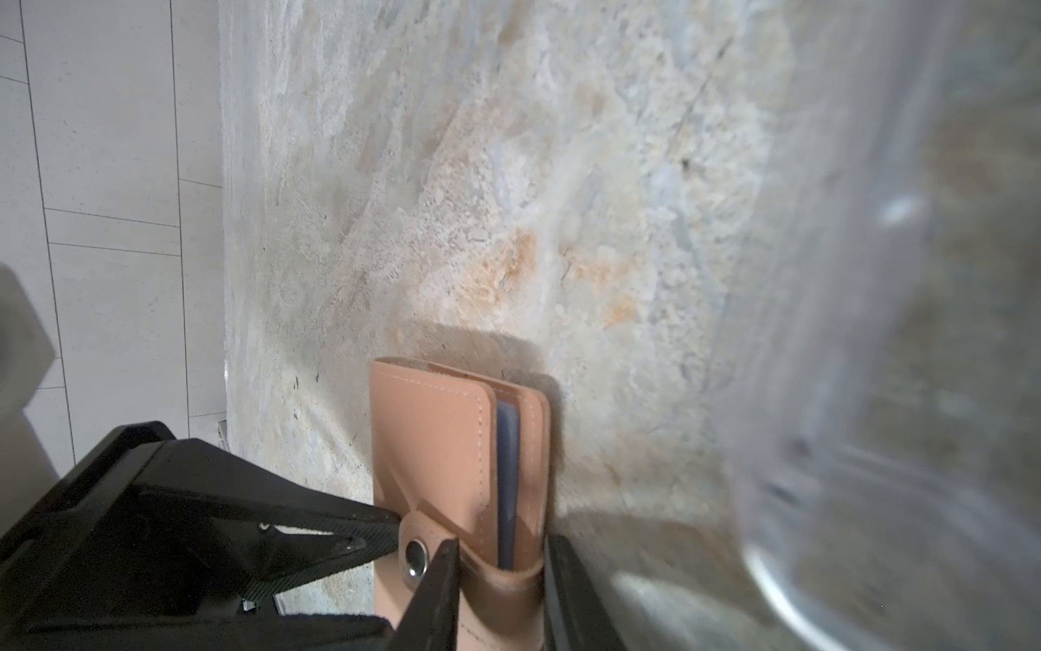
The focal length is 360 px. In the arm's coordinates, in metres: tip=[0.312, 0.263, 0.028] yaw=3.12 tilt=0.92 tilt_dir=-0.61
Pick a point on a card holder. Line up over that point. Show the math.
Card holder: at (431, 401)
Going straight down, the gripper lands at: (498, 560)
Offset right in the image ≈ -0.028 m
Offset up in the image ≈ 0.035 m
Image right, in the arm's axes = (cos(yaw), sin(yaw)) = (cos(3.12), sin(3.12)) = (-1.000, 0.022)
Image up, in the arm's axes = (-sin(yaw), cos(yaw)) = (-0.022, -1.000)
Move = offset right × image right + offset up × image up = -0.028 × (-1.000, 0.022) + 0.035 × (-0.022, -1.000) = (0.027, -0.036) m
Target = tip + move = (0.312, 0.263) + (0.027, -0.036) = (0.339, 0.227) m
Distance to move = √(0.027² + (-0.036)²) = 0.045 m
Lined up already (within 0.02 m)? 0.045 ≥ 0.02, so no
